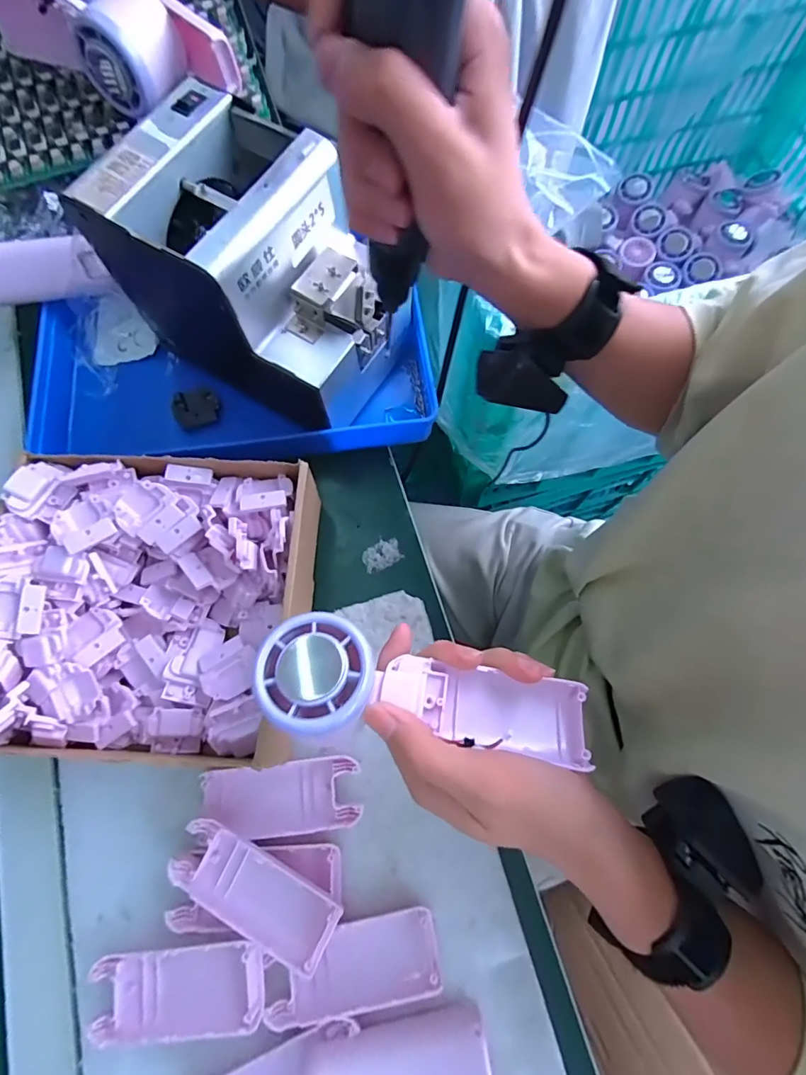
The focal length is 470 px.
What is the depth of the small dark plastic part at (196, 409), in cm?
39.5
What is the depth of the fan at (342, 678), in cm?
22.8
